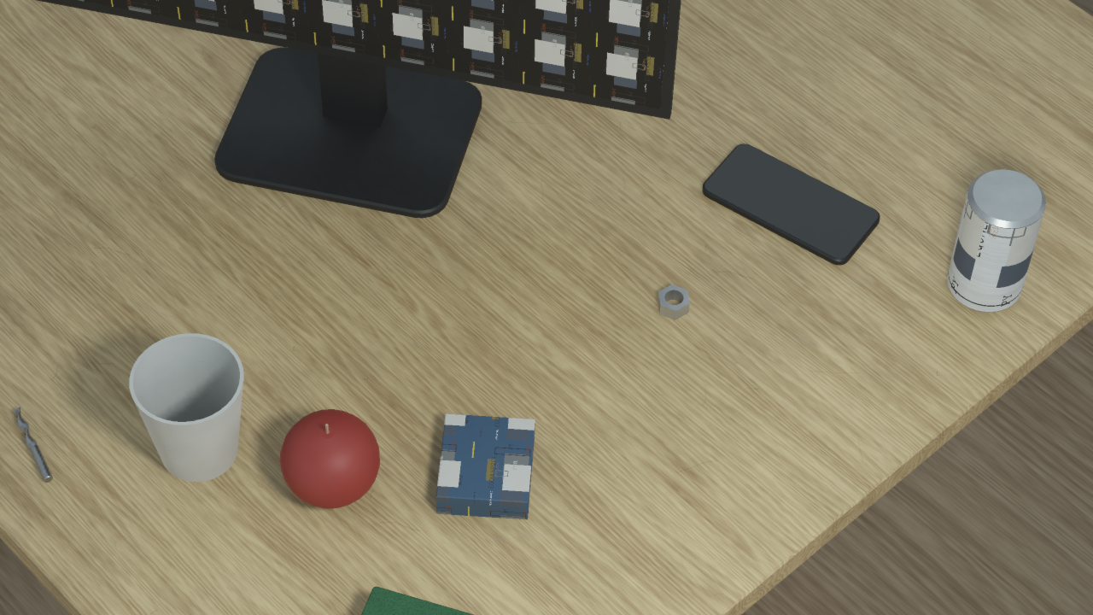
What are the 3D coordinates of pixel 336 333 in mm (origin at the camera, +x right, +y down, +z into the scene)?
(-182, 23, 2008)

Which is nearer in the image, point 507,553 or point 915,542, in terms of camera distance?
point 507,553

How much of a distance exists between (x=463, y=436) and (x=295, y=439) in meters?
0.143

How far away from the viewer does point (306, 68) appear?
218.9 cm

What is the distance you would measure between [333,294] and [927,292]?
52.3 centimetres

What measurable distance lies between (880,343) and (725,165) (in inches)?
9.23

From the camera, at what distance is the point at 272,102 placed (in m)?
2.162

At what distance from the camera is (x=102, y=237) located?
207.0 cm

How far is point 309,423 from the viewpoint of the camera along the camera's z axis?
6.108 ft

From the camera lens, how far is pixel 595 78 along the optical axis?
2009 mm

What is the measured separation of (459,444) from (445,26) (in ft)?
1.210

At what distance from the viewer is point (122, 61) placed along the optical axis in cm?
220.4

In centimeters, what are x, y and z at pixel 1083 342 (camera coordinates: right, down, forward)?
(70.6, 4.7, 305.2)

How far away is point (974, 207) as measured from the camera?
195.0cm

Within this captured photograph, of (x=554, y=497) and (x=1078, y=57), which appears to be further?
(x=1078, y=57)

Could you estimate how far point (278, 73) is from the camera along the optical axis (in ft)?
7.168

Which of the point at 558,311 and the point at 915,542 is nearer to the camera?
the point at 558,311
